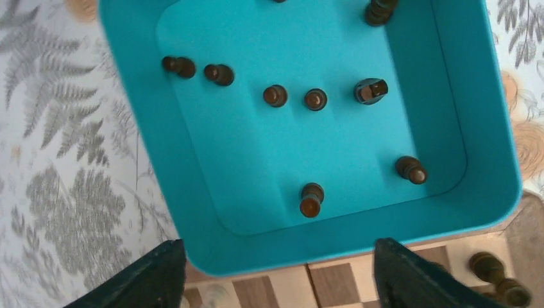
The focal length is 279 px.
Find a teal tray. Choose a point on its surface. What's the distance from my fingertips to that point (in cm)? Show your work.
Where the fingertips would meet: pixel (278, 253), depth ≈ 9.5 cm
Teal tray: pixel (359, 231), depth ≈ 17.0 cm
Ahead = object depth − fingertip depth = 17.0 − 9.5 = 7.5 cm
Right of the fingertips ≈ 5.1 cm
Down from the fingertips ≈ 1.4 cm
Distance = √(ahead² + right² + down²) = √(7.5² + 5.1² + 1.4²) = 9.2 cm
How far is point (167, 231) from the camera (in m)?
0.240
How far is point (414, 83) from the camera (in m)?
0.179
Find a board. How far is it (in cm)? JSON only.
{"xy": [334, 282], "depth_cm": 19.0}
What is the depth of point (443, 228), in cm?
14.3
